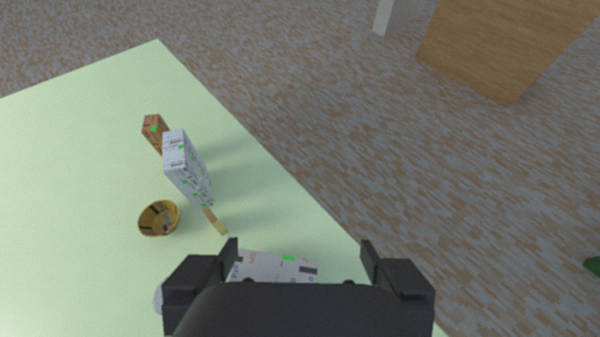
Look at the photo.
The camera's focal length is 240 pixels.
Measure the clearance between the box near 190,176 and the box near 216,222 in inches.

about 1.4 in

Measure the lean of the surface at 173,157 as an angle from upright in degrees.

about 90°

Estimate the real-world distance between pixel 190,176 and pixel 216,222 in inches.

about 3.8 in

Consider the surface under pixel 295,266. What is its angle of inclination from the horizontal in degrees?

about 0°

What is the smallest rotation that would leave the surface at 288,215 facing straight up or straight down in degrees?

about 0°

